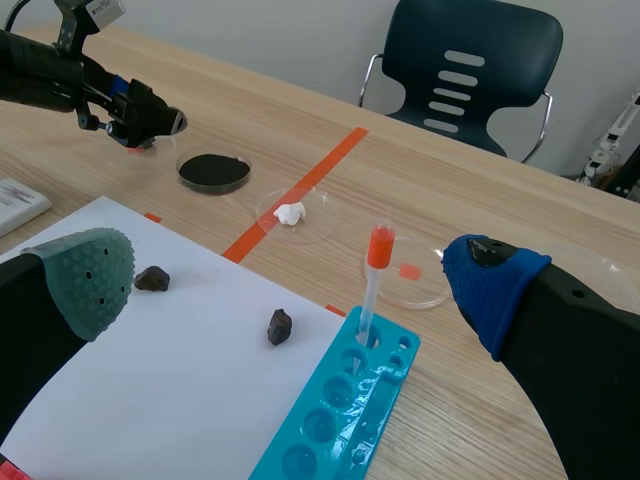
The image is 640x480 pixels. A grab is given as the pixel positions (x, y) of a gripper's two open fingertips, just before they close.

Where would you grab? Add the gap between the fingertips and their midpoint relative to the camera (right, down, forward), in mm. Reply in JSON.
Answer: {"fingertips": [[259, 322], [300, 342]], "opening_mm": 40, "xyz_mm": [-39, 79, 330]}

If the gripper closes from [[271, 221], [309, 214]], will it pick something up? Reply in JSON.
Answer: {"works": true}

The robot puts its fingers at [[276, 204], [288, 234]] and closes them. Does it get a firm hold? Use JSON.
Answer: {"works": true}

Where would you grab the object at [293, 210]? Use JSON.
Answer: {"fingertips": [[278, 235], [302, 200]]}

